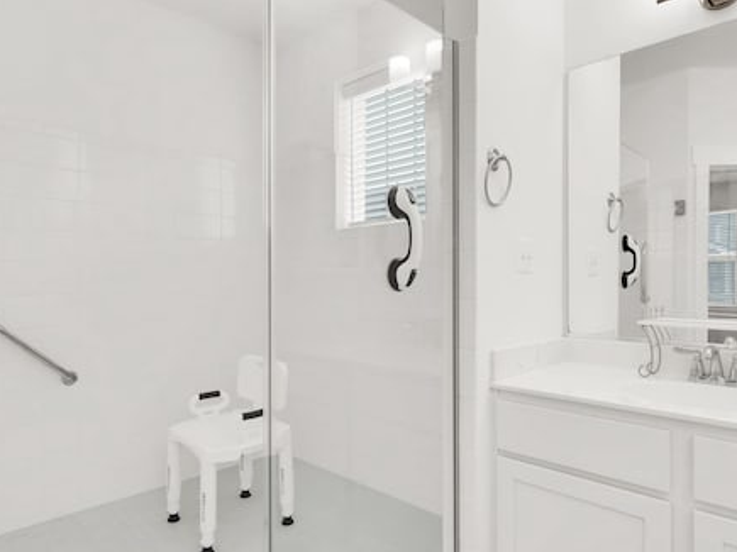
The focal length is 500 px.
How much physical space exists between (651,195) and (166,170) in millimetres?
2408

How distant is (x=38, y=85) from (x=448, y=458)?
2498 millimetres

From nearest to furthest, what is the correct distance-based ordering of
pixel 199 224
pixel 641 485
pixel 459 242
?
pixel 641 485
pixel 459 242
pixel 199 224

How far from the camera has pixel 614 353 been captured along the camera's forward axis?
1.85m

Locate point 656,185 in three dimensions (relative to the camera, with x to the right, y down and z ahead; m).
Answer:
(1.03, -0.32, 1.79)

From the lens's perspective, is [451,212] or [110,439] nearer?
[451,212]

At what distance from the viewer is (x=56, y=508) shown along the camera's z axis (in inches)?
94.9

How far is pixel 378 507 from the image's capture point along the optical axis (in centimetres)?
146

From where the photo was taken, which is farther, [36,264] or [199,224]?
[199,224]

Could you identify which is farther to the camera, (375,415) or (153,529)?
(153,529)

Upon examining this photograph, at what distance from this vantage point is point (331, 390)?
1.30 metres

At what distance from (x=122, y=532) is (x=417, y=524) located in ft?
4.96

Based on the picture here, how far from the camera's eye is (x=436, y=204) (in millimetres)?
1597

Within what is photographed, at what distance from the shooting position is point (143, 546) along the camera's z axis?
2187 millimetres

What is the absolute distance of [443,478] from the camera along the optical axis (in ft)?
5.31

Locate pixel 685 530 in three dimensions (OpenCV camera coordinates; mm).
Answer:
(781, 628, 1234)

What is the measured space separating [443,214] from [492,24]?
637 millimetres

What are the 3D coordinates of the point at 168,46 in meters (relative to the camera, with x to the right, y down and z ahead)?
(-1.13, -1.30, 2.84)

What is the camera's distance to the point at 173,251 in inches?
113

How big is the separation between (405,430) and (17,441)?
1.92 meters

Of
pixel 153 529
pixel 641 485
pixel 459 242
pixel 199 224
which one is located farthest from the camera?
pixel 199 224

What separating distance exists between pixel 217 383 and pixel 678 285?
245 centimetres

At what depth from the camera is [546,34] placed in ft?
6.21
